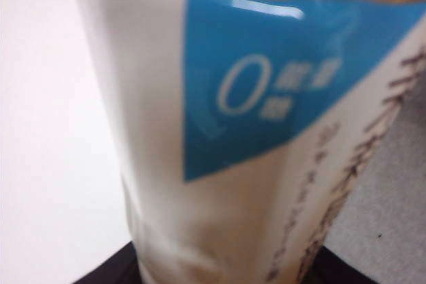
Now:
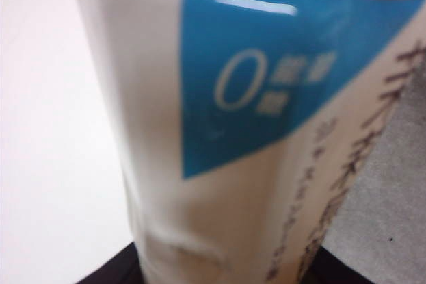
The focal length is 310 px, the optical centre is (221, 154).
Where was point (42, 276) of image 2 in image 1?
[23, 244]
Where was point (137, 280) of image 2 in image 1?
on the gripper
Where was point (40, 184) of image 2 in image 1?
[37, 150]
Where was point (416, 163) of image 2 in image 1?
[414, 163]
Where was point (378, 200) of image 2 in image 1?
[372, 197]
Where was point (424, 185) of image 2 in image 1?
[419, 184]
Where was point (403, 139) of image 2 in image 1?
[404, 140]
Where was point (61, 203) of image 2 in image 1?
[56, 171]
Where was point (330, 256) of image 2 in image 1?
on the gripper
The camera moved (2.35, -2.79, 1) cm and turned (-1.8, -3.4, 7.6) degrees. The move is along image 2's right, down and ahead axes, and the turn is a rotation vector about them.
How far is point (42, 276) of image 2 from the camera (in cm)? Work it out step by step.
Same point in image 1: (23, 244)
Lens distortion: small
Without the rotation = (23, 244) rotated by (1.8, 3.4, -7.6) degrees = (62, 254)
Disparity in y = 254 - 276 = -22 px
Pixels from centre = 254 - 154 = 100 px
Depth = (focal length * move down - pixels from centre * move ahead) / disparity = (310 * (-2.79) - 100 * 1) / (-22) = (-864.9 - 100) / (-22) = -964.9 / (-22) = 43.9 cm
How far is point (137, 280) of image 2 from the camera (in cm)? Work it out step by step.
Same point in image 1: it moves with the camera, so can't triangulate
Depth: about 9.0 cm
